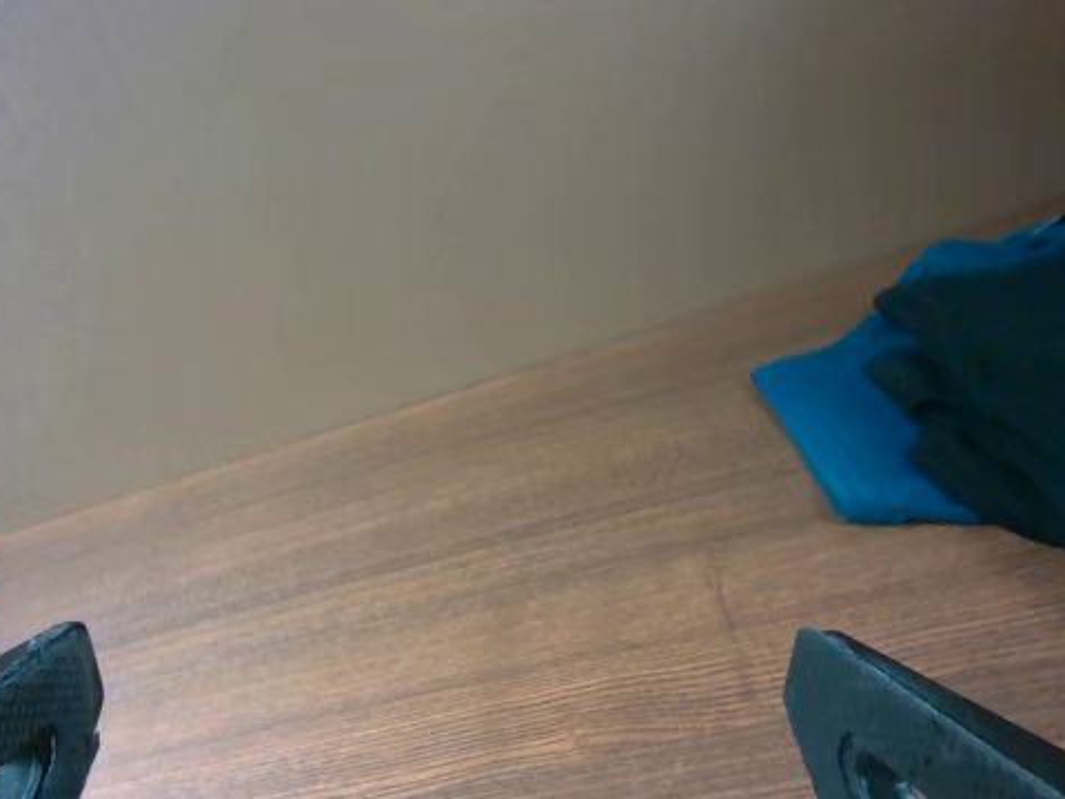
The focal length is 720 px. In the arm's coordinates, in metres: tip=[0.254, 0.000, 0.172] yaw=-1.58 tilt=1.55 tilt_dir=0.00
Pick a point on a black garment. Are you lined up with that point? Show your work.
Black garment: at (1030, 385)
Spot straight below the gripper: below the picture
Gap right in the picture ≈ 0.214 m
Gap up in the picture ≈ 0.214 m
Picture right, in the arm's axes = (cos(yaw), sin(yaw)) = (cos(-1.58), sin(-1.58)) = (-0.009, -1.000)
Picture up, in the arm's axes = (-sin(yaw), cos(yaw)) = (1.000, -0.009)
Move = gap right · picture right + gap up · picture up = 0.214 · (-0.009, -1.000) + 0.214 · (1.000, -0.009) = (0.212, -0.216) m
New position = tip + move = (0.254, 0.000) + (0.212, -0.216) = (0.466, -0.216) m
Length of the move = √(0.212² + (-0.216)²) = 0.303 m
Lined up (within 0.02 m)? 0.303 ≥ 0.02, so no
